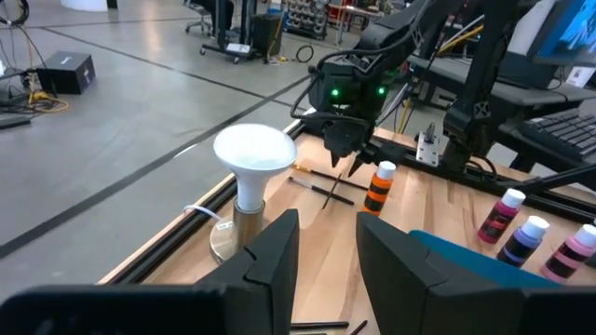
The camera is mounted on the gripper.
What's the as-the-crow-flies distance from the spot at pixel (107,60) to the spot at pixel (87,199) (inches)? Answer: Approximately 97.5 inches.
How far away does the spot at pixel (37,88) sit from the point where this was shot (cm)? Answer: Somewhere near 248.9 centimetres.
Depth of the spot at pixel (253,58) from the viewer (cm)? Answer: The camera is 433.7 centimetres from the spot at pixel (253,58).
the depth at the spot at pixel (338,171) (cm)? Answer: 63.6 centimetres, roughly.
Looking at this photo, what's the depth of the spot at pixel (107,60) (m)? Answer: Maybe 3.352 metres.
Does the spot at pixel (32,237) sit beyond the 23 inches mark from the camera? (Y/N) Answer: Y
